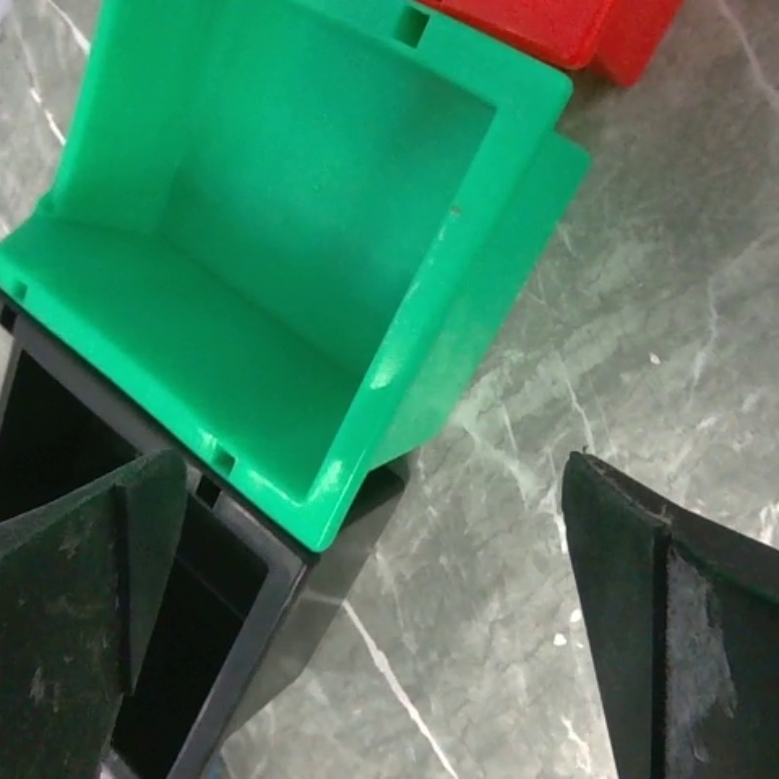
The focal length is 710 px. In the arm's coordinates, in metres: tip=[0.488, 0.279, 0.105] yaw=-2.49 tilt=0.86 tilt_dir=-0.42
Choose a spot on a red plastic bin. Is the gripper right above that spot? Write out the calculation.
Red plastic bin: pixel (580, 33)
Where the gripper would land: (520, 409)
Offset right in the picture: about 0.039 m
Offset up in the picture: about 0.086 m
Picture right, in the arm's axes = (cos(yaw), sin(yaw)) = (cos(-2.49), sin(-2.49)) = (-0.795, -0.606)
Picture up, in the arm's axes = (-sin(yaw), cos(yaw)) = (0.606, -0.795)
Move = offset right * picture right + offset up * picture up = 0.039 * (-0.795, -0.606) + 0.086 * (0.606, -0.795) = (0.021, -0.092) m
Target = tip + move = (0.488, 0.279) + (0.021, -0.092) = (0.509, 0.187) m
Length of the move = sqrt(0.021^2 + (-0.092)^2) = 0.094 m
Lined up (within 0.02 m)? 0.094 >= 0.02, so no
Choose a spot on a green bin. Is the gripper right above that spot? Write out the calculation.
Green bin: pixel (273, 250)
Where the gripper would land: (520, 409)
Offset right in the picture: about -0.093 m
Offset up in the picture: about 0.053 m
Picture right, in the arm's axes = (cos(yaw), sin(yaw)) = (cos(-2.49), sin(-2.49)) = (-0.795, -0.606)
Picture up, in the arm's axes = (-sin(yaw), cos(yaw)) = (0.606, -0.795)
Move = offset right * picture right + offset up * picture up = -0.093 * (-0.795, -0.606) + 0.053 * (0.606, -0.795) = (0.106, 0.014) m
Target = tip + move = (0.488, 0.279) + (0.106, 0.014) = (0.594, 0.293) m
Length of the move = sqrt(0.106^2 + 0.014^2) = 0.107 m
Lined up (within 0.02 m)? 0.107 >= 0.02, so no
